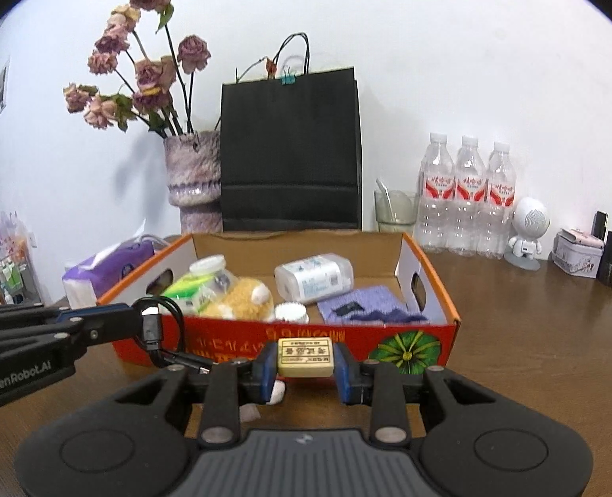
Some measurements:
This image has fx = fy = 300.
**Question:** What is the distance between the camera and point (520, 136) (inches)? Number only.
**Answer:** 17.4

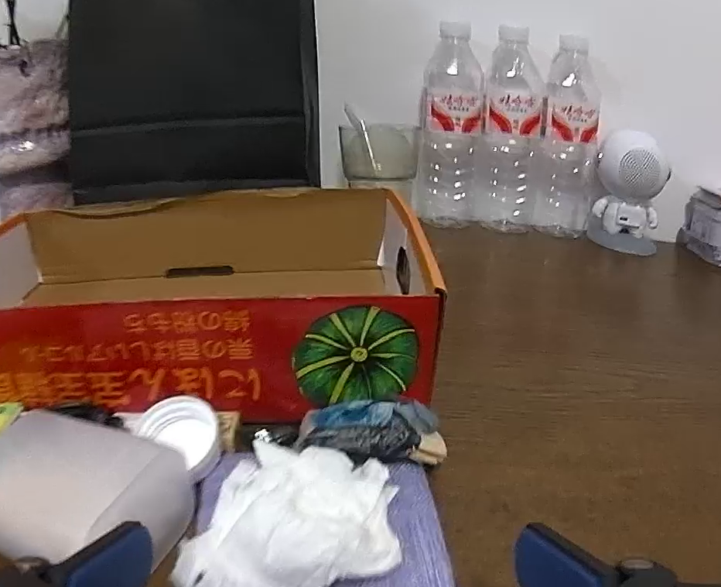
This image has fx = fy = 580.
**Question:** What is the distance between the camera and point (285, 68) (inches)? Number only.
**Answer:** 19.7

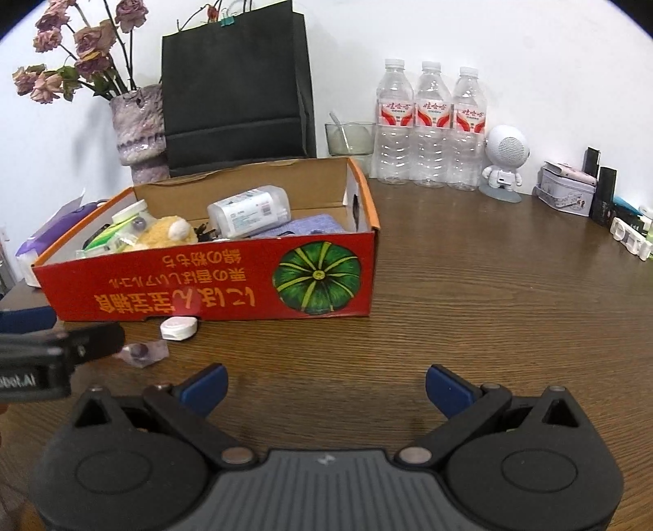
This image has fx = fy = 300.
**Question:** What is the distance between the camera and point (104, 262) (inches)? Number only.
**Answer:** 7.2

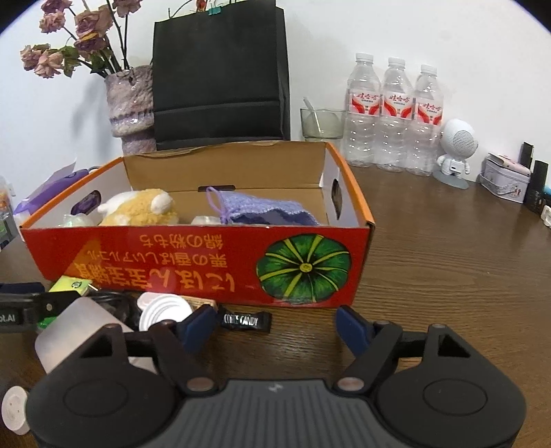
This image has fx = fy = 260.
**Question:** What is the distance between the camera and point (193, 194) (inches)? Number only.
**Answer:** 14.3

